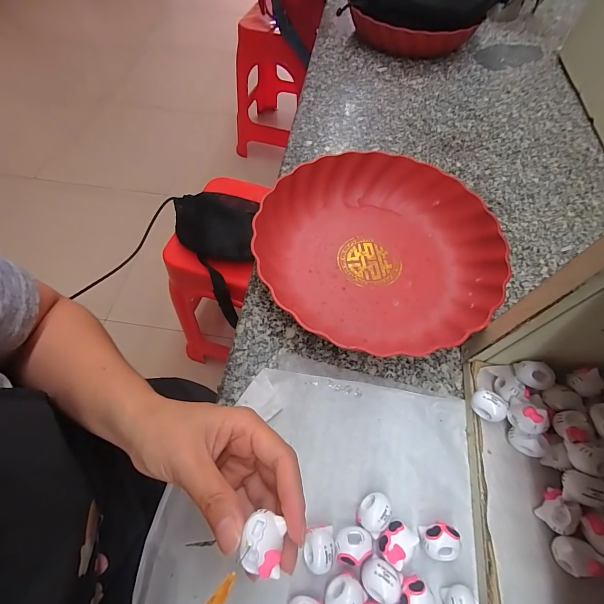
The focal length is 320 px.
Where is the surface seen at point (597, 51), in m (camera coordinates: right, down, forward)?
(0.494, -0.418, 0.541)

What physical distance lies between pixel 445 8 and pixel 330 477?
0.739 m

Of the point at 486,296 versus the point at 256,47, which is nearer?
the point at 486,296

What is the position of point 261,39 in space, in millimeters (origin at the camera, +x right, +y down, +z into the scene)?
(-156, -1026, 1264)

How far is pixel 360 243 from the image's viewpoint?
1.211 ft

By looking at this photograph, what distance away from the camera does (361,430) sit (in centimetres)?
26.9

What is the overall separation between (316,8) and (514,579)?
1533mm

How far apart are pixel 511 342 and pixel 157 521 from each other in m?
0.296

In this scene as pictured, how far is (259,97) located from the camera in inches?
70.36

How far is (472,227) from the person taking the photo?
0.350m

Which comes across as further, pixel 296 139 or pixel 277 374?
pixel 296 139

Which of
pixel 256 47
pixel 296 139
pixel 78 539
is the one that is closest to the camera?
pixel 78 539

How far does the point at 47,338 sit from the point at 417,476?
322 mm

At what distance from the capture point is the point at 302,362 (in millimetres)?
301

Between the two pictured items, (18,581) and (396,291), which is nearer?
(18,581)

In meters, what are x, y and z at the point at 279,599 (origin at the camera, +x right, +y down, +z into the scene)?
(-0.016, 0.202, 0.219)

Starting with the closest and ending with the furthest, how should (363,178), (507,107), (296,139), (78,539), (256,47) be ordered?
(78,539)
(363,178)
(296,139)
(507,107)
(256,47)

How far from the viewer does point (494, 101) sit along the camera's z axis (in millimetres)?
529

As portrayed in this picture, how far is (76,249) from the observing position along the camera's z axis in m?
1.366

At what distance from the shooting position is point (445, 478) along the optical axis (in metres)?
0.253

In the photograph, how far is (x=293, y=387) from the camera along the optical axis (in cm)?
28.3

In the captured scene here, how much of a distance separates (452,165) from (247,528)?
1.567 ft

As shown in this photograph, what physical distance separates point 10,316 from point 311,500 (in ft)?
0.847
